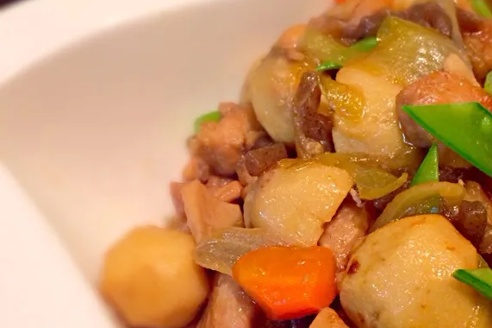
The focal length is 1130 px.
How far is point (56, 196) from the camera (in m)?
0.312
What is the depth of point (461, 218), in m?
0.276
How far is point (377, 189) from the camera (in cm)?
28.5
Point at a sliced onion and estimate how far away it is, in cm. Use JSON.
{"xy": [420, 201], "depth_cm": 27.7}
